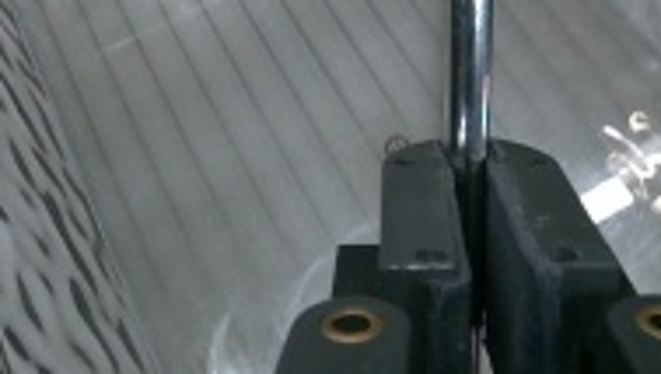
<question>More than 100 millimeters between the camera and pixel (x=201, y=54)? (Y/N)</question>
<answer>Y</answer>
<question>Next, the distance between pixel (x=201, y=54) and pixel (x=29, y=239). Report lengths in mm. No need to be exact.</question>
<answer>83 millimeters</answer>
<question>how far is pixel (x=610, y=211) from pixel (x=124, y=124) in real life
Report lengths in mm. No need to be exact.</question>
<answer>127 millimeters</answer>
